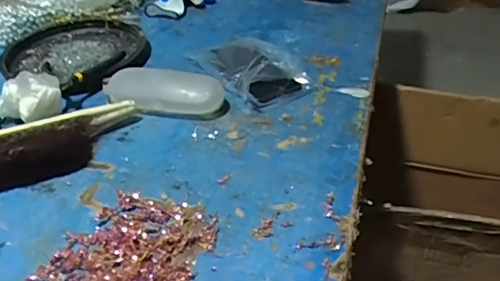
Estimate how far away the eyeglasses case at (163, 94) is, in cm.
63.6
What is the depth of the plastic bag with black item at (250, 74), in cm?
69.7
